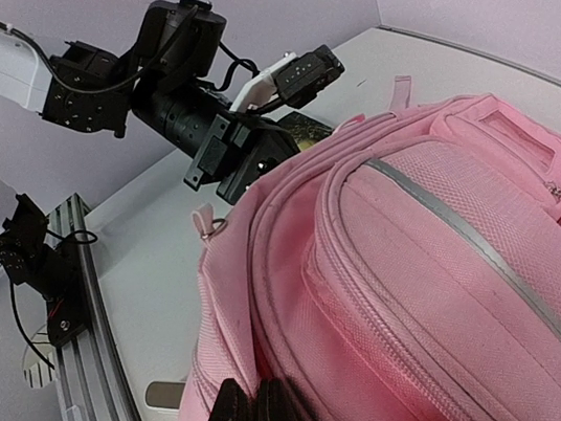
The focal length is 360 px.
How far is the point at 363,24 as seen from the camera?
2.380ft

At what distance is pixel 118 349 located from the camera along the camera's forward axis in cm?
37.2

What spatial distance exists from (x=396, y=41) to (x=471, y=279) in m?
0.642

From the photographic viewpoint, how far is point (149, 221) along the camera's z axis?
0.506 metres

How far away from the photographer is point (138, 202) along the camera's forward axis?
54.9 centimetres

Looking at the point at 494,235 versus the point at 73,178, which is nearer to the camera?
the point at 494,235

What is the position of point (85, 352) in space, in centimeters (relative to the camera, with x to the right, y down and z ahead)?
(-23.3, 17.2, 36.7)

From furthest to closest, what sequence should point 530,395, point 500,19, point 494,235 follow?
point 500,19, point 494,235, point 530,395

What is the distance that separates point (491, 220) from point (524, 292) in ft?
0.126

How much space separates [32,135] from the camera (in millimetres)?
488

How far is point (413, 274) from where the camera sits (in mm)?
139

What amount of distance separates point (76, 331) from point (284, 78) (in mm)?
381

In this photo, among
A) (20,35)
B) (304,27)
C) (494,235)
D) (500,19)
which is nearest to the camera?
(494,235)

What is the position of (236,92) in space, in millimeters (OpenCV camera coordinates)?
(-81, -219, 643)

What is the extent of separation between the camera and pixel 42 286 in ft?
1.321

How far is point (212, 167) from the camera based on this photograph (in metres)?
0.262

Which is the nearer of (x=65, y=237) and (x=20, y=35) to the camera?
(x=20, y=35)

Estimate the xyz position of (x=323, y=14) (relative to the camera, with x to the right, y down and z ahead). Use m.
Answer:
(0.093, -0.401, 0.662)

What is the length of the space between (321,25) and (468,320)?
0.693m

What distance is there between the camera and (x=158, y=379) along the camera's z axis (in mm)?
332

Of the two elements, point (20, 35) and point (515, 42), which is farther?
point (515, 42)

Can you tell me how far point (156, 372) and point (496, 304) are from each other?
1.087ft

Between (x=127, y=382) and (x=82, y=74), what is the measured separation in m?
0.312
